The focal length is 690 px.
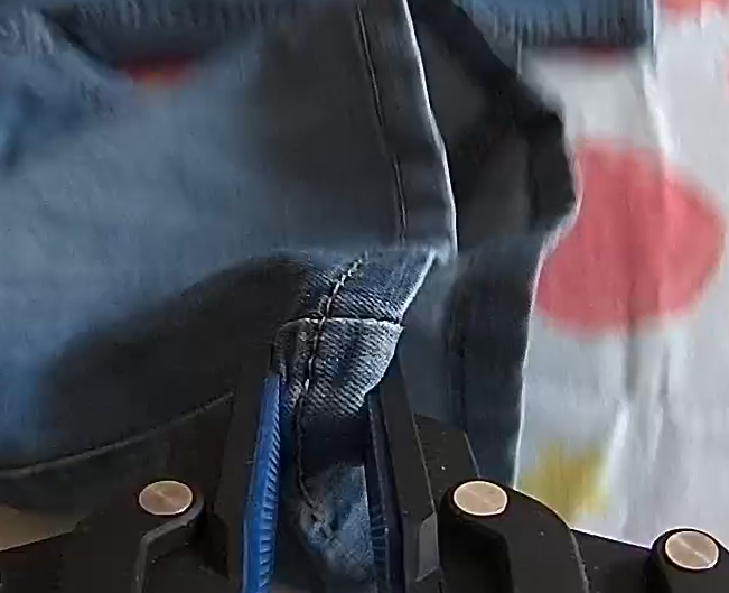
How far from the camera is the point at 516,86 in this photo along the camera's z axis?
185 mm

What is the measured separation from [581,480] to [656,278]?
72 mm

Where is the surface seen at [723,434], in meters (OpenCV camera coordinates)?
(0.101, 0.042, 0.175)

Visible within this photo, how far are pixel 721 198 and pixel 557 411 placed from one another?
4.06 inches

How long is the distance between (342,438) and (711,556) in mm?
58

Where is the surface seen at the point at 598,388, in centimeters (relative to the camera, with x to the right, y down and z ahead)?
(6.7, 2.8, 19.1)

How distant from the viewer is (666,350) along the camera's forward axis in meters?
0.194

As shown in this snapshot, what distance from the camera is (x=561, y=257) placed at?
22.0cm

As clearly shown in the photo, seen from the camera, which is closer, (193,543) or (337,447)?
(193,543)

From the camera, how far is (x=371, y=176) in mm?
176

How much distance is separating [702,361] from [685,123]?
0.108 meters

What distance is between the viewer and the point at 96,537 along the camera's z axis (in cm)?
7.0

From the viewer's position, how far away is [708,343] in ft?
0.631

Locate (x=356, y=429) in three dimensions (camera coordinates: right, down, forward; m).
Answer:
(-0.001, 0.021, 0.105)

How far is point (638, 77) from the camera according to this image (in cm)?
26.9

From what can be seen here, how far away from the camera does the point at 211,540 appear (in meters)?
0.075

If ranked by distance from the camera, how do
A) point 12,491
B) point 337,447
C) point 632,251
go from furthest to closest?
1. point 632,251
2. point 12,491
3. point 337,447

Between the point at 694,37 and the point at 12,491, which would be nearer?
the point at 12,491

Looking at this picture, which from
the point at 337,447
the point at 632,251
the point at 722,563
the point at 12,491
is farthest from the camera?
the point at 632,251

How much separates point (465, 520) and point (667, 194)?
0.621 ft

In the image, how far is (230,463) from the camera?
0.275ft

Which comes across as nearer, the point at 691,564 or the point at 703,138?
the point at 691,564

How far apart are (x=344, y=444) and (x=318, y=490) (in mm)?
10
